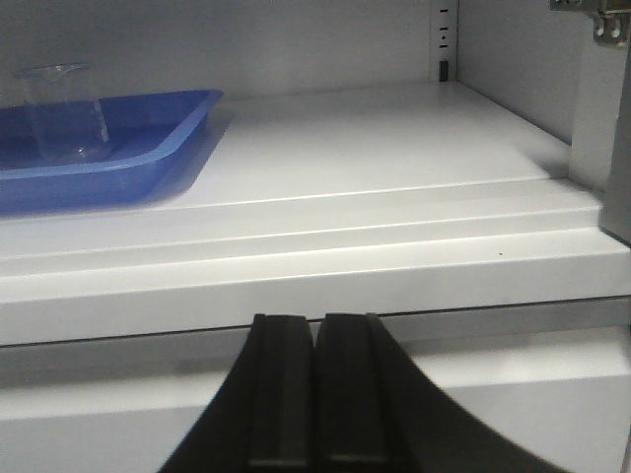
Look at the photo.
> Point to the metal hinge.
(607, 29)
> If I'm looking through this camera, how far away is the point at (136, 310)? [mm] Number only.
225
